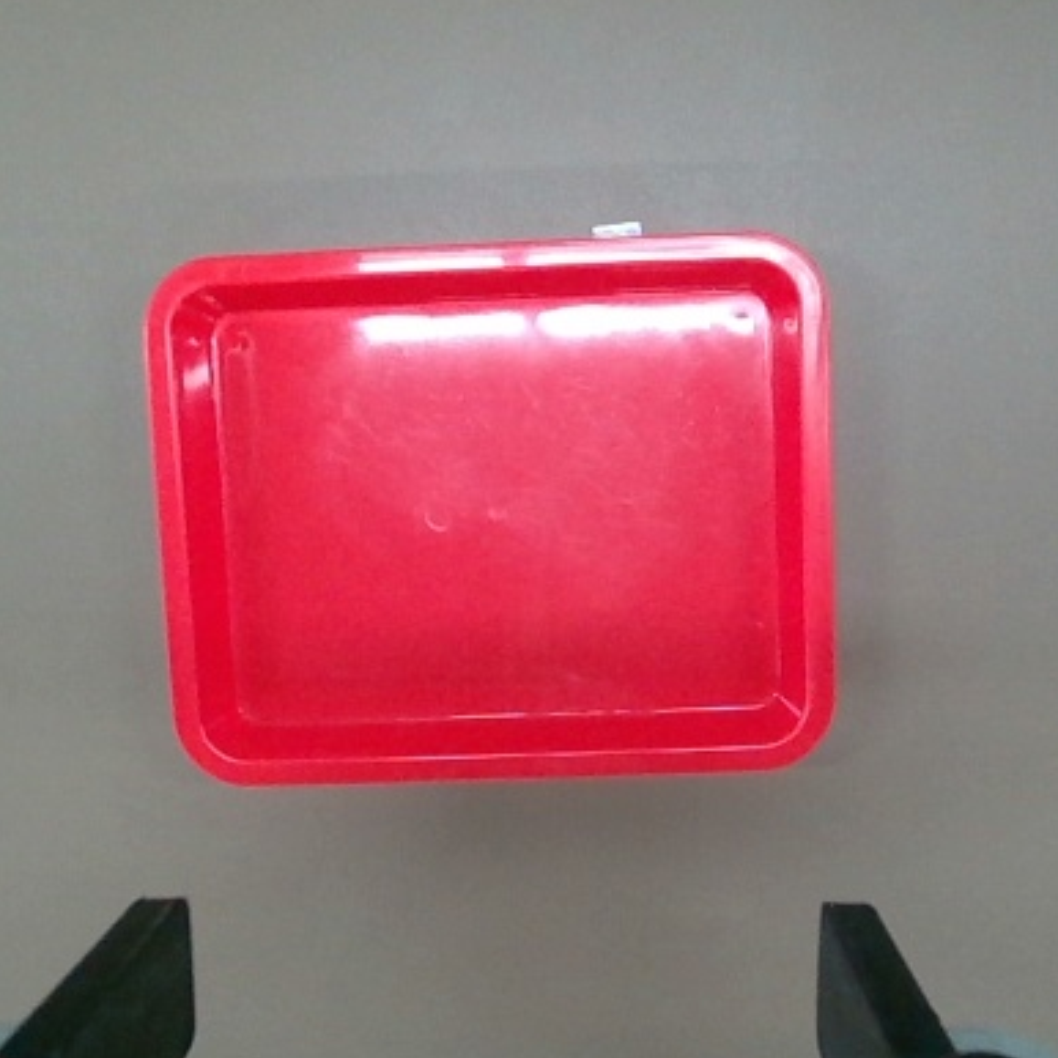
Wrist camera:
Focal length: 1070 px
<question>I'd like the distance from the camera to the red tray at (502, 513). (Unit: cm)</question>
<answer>56.2 cm</answer>
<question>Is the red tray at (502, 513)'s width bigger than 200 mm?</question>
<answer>yes</answer>
